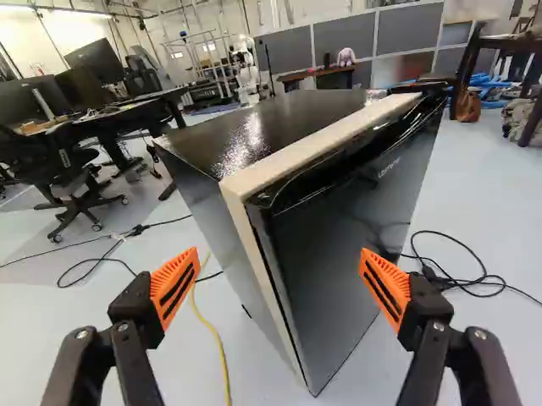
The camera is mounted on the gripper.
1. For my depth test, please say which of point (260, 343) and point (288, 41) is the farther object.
point (288, 41)
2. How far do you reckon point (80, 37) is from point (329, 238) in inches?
235.8
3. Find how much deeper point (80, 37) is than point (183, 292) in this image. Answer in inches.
132.3
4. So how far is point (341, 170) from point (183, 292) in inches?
8.2
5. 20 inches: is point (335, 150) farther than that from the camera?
no
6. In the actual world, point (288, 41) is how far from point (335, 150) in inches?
131.0
